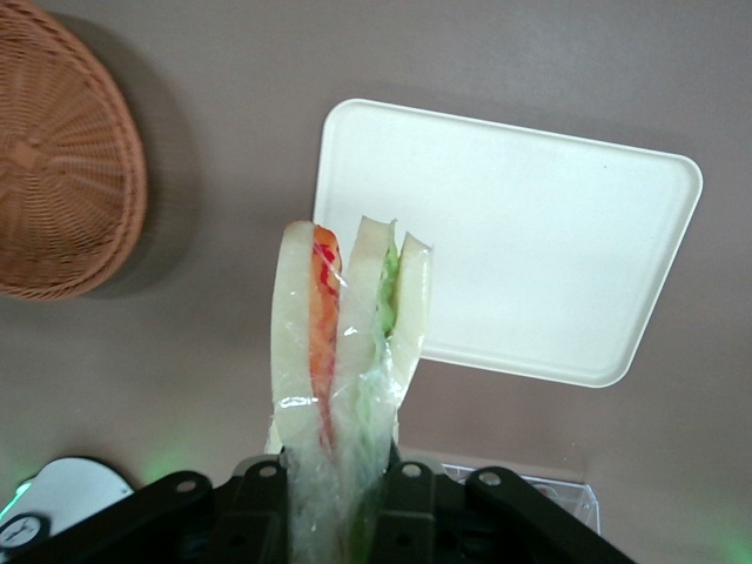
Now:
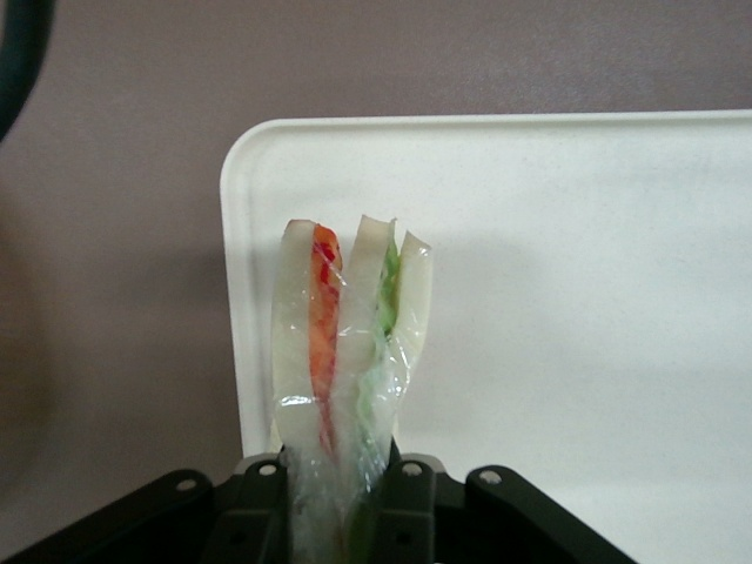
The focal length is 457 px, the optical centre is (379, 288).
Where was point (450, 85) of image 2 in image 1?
[449, 98]
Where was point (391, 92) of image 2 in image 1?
[420, 95]
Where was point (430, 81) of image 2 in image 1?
[440, 94]
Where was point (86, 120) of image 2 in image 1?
[255, 77]
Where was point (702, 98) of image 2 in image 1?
[560, 127]
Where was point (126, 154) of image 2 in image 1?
[274, 99]
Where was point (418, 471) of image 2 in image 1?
on the gripper
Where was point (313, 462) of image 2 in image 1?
moved
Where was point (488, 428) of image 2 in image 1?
[437, 273]
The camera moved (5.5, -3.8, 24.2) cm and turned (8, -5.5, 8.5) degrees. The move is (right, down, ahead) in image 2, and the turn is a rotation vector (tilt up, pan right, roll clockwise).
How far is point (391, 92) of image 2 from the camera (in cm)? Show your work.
Match in image 1: (420, 95)
Lens distortion: small
Corrected for the turn = (420, 95) rotated by (-8, 5.5, -8.5) degrees = (438, 158)
Parallax in y = 158 - 92 = 66 px
Pixels from centre = 158 - 288 = -130 px
Depth = (focal length · move down - pixels from centre · move ahead) / parallax = (457 · (-3.8) - (-130) · 24.2) / 66 = (-1736.6 - (-3146)) / 66 = 1409.4 / 66 = 21.4 cm
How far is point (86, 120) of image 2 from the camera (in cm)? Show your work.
Match in image 1: (255, 77)
Lens distortion: small
Corrected for the turn = (255, 77) rotated by (-8, 5.5, -8.5) degrees = (283, 169)
Parallax in x = 283 - 86 = 197 px
Pixels from centre = 283 - 379 = -96 px
Depth = (focal length · move right - pixels from centre · move ahead) / parallax = (457 · 5.5 - (-96) · 24.2) / 197 = (2513.5 - (-2323.2)) / 197 = 4836.7 / 197 = 24.6 cm
